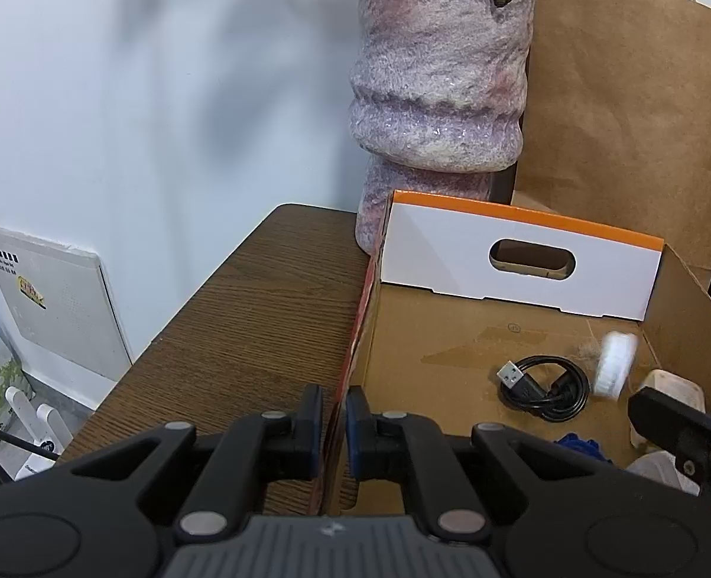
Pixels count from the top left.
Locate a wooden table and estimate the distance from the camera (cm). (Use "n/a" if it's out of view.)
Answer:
<243, 317>, 30.2 cm
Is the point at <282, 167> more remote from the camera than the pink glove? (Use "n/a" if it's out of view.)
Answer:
n/a
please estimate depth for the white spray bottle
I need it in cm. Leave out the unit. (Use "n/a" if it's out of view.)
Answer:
n/a
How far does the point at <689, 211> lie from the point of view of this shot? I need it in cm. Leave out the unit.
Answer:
28.7
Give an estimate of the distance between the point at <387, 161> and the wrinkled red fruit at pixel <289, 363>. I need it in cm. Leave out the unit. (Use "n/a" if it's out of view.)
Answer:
n/a
